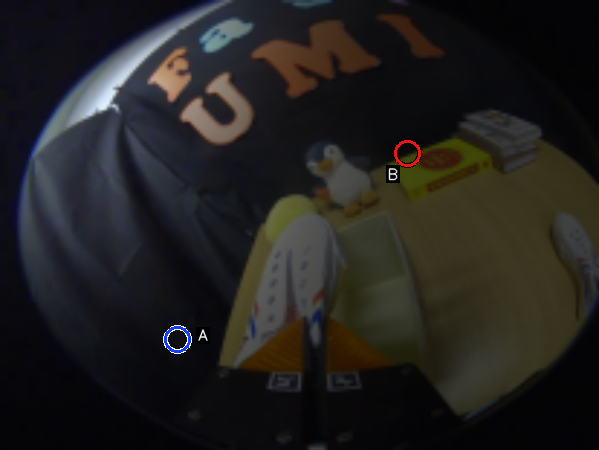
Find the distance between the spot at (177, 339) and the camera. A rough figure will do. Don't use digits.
sixty-two centimetres
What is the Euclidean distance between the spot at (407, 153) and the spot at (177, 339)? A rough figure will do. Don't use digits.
one hundred twenty-six centimetres
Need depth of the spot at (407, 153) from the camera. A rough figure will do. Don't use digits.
sixty-four centimetres
